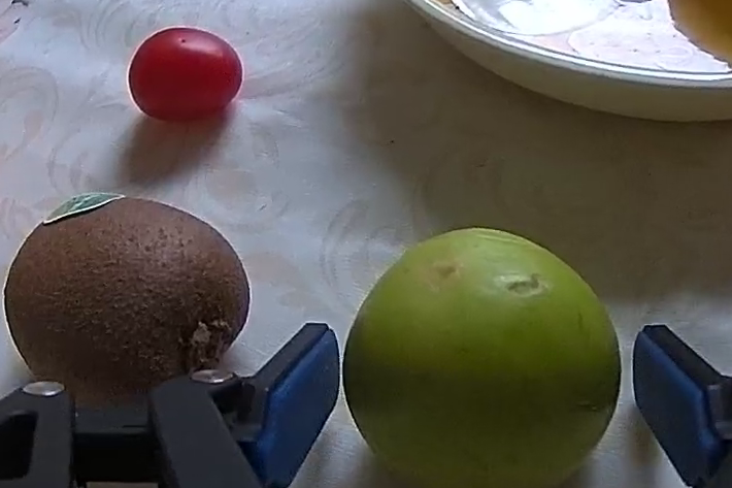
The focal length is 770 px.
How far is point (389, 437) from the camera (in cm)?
11.7
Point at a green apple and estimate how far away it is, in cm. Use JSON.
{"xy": [478, 354], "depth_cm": 11.0}
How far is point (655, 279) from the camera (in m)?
0.177
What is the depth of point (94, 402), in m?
0.143
